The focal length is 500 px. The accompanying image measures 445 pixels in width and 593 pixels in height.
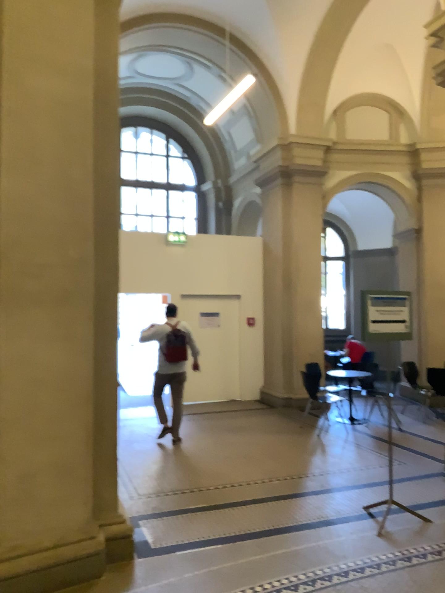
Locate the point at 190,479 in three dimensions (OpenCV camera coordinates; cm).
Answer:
(-30, 180, 473)

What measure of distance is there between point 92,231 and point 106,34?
1413mm

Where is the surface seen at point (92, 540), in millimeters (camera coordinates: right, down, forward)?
(-822, 1593, 3172)

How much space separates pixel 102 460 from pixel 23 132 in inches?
85.6

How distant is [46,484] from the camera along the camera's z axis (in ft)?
9.94

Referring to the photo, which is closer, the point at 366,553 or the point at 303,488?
the point at 366,553

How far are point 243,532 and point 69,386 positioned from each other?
1.69 m

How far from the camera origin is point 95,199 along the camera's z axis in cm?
337

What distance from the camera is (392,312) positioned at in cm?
410

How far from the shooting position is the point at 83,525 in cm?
315

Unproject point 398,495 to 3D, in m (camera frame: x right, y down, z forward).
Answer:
(1.52, 1.76, 4.26)

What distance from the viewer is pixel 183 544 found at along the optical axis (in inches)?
137

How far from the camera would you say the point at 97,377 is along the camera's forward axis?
3348 millimetres

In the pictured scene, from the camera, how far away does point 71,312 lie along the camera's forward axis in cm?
319

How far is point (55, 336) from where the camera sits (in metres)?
3.12

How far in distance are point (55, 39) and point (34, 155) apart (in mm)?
778

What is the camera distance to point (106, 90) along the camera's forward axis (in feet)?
11.4

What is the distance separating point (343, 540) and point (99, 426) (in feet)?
6.20

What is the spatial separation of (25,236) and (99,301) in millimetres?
668
